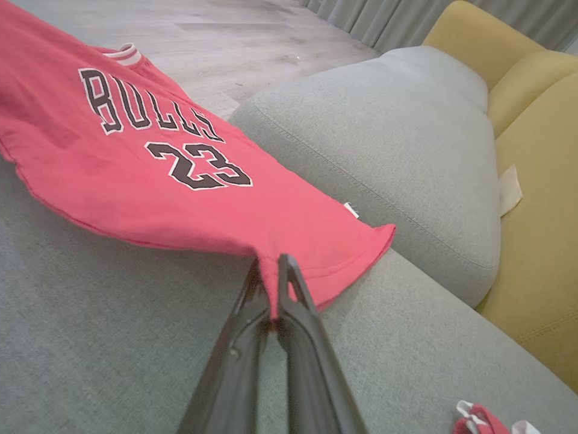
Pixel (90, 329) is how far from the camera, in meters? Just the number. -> 0.153
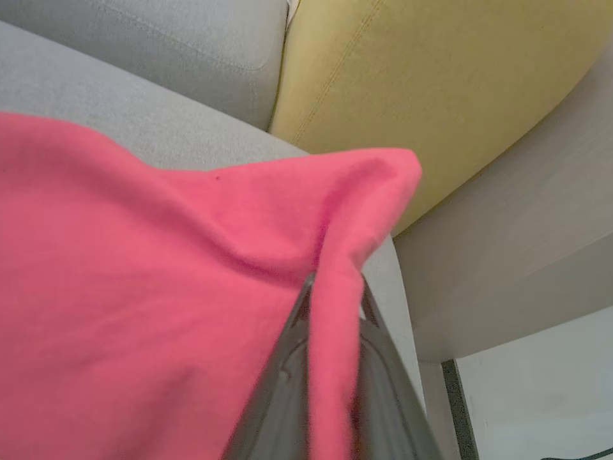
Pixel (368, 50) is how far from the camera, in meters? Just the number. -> 0.361
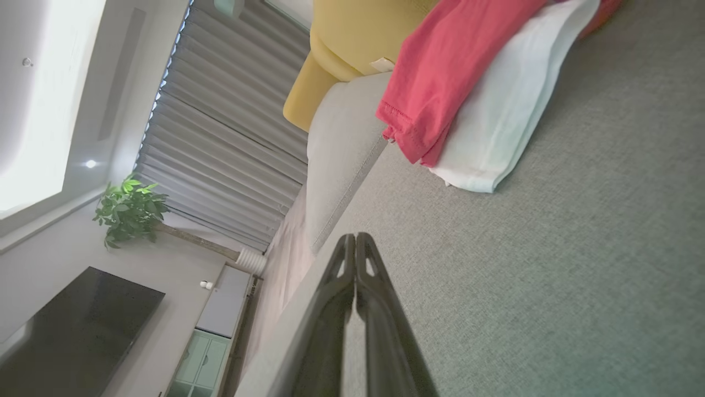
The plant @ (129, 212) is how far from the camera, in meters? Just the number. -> 2.865
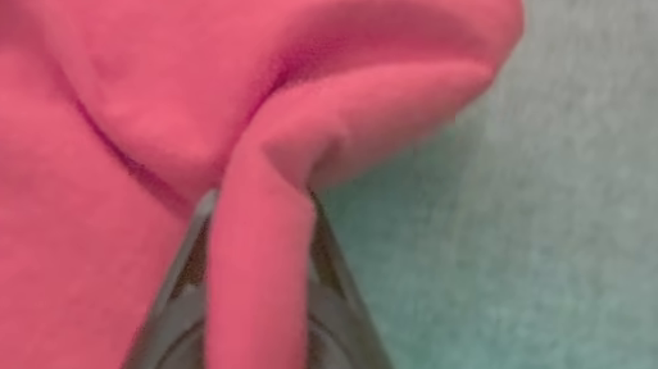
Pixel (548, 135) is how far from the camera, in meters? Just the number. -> 0.135
